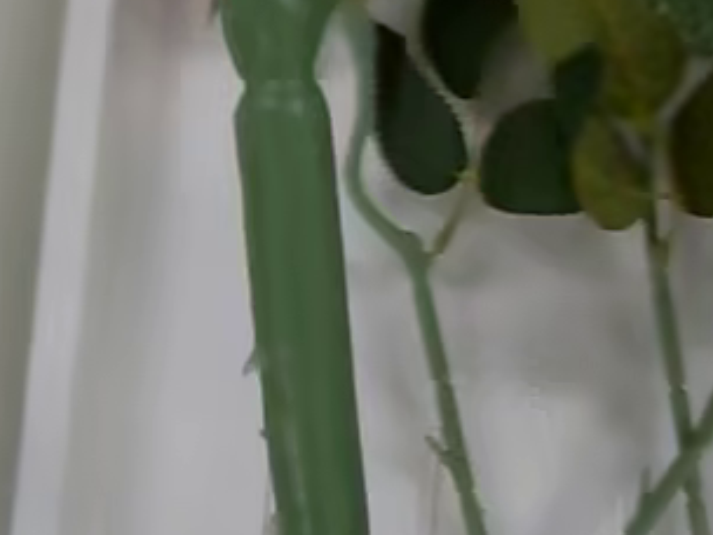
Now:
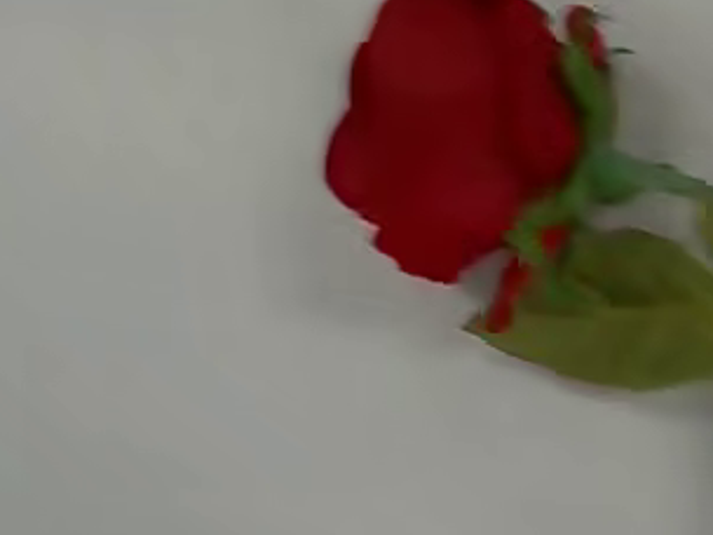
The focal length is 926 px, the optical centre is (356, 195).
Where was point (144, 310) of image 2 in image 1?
out of view
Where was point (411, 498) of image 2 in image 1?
out of view
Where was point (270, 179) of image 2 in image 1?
out of view
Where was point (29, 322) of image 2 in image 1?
out of view
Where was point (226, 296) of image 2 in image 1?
out of view
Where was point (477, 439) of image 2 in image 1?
out of view
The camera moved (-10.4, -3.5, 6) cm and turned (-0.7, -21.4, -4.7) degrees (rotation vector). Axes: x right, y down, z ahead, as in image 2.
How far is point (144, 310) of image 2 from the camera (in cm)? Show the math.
Match in image 1: out of view, so can't triangulate
Depth: about 30.9 cm
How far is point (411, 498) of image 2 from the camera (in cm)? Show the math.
Match in image 1: out of view, so can't triangulate
Depth: about 27.7 cm
